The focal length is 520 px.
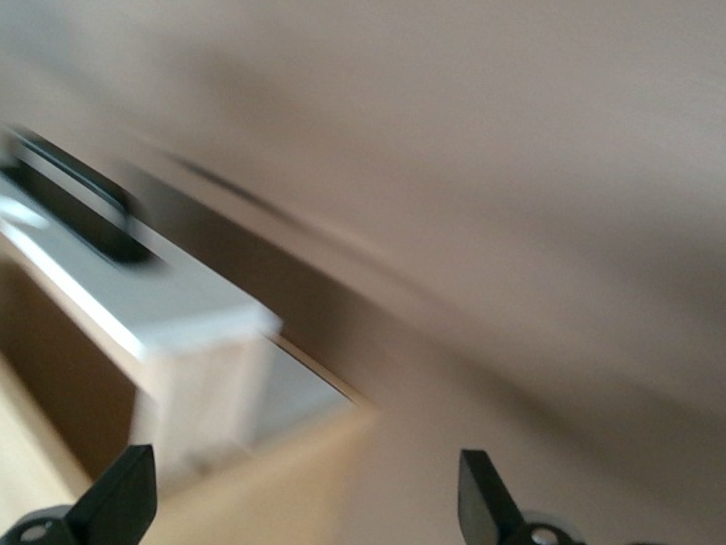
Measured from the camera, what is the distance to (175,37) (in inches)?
18.39

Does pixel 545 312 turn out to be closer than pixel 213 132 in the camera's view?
Yes

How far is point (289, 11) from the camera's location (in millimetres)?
379

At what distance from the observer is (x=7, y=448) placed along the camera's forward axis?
279mm

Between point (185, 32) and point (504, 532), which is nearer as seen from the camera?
point (504, 532)

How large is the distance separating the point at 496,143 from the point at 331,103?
5.11 inches

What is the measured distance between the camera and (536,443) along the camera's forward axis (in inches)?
11.97

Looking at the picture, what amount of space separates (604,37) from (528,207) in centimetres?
9.0

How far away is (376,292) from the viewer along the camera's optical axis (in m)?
0.358

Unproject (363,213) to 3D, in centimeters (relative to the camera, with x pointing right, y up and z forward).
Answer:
(0.0, 4.0, 35.5)

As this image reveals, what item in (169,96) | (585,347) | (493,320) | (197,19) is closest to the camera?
(585,347)

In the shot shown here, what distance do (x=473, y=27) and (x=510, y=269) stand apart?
140 millimetres

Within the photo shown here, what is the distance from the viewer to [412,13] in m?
0.316

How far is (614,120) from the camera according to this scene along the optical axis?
0.258 m

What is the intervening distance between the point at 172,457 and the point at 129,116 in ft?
1.293

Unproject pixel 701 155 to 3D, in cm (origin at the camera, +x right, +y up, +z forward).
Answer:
(15.5, 5.4, 24.0)

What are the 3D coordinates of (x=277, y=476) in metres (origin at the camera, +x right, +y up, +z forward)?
(-0.052, -0.123, 0.308)

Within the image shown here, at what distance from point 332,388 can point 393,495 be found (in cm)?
8.8

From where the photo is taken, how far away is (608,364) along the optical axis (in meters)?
0.275

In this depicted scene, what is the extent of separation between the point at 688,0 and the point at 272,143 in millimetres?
279

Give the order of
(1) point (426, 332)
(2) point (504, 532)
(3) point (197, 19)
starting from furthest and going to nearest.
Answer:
1. (3) point (197, 19)
2. (1) point (426, 332)
3. (2) point (504, 532)

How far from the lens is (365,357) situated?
0.371 metres
